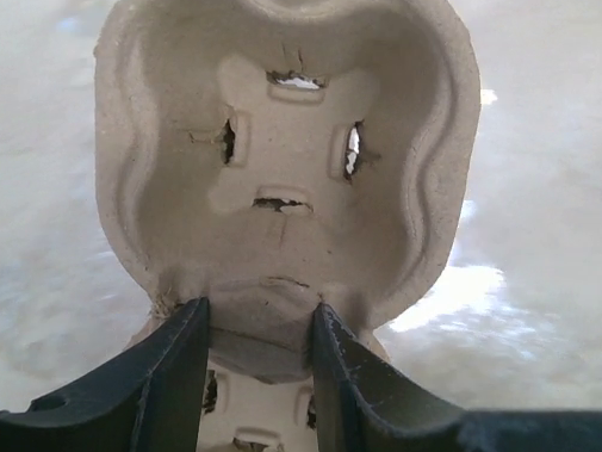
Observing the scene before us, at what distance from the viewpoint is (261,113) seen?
153mm

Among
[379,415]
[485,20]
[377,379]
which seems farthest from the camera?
[485,20]

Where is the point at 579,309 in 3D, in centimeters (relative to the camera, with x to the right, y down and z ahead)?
(16.6, 5.0, 27.8)

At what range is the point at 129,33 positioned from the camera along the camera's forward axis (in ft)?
0.396

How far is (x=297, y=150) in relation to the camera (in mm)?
156

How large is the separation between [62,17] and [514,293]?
301 millimetres

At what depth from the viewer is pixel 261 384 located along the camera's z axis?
163 mm

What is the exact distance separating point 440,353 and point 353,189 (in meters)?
0.166

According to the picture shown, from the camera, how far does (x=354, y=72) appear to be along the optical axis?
14.6 centimetres

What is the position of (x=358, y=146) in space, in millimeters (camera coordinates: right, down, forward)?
(19, -27, 156)

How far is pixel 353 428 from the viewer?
6.5 cm

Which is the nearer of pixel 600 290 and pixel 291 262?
pixel 291 262

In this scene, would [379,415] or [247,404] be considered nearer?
[379,415]

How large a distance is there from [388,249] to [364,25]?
64 millimetres

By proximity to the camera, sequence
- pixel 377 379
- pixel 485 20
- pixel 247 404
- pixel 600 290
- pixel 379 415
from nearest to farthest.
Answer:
pixel 379 415 < pixel 377 379 < pixel 247 404 < pixel 485 20 < pixel 600 290

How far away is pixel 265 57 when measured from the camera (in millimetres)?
143

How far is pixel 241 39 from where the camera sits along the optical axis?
13.6 cm

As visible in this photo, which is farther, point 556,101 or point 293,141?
point 556,101

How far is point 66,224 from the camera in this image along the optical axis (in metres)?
0.265

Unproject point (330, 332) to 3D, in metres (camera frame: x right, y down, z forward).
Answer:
(0.007, 0.025, 0.110)

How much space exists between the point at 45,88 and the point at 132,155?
0.553 ft

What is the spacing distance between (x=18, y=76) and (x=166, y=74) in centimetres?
17.6
